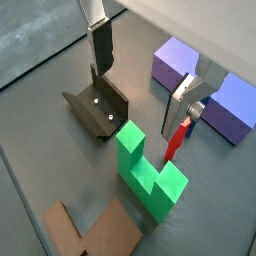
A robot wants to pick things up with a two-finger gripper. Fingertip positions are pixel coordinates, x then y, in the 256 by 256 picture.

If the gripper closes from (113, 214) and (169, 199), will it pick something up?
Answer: No

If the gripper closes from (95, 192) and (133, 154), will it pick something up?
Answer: No

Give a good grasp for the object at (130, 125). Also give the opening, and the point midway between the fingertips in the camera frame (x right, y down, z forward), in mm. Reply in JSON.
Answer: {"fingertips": [[117, 174], [151, 139]], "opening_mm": 69, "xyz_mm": [16, 32, 239]}

